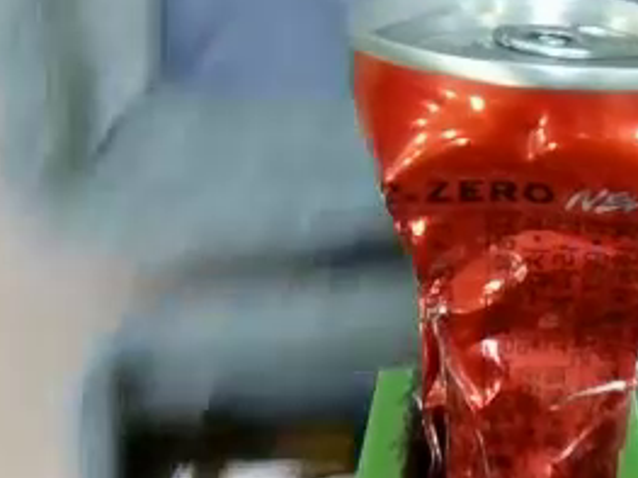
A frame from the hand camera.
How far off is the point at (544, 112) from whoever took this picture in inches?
4.0 inches or so.
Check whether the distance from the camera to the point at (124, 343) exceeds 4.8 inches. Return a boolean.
true
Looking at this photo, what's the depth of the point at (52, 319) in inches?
Maybe 13.1 inches.
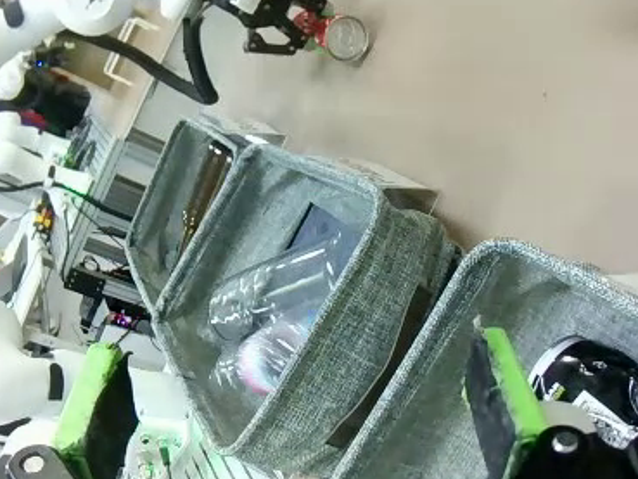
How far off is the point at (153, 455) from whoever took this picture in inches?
38.4 inches or so.
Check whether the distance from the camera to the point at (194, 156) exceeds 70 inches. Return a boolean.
false
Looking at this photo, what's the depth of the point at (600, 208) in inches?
Maybe 14.7 inches.
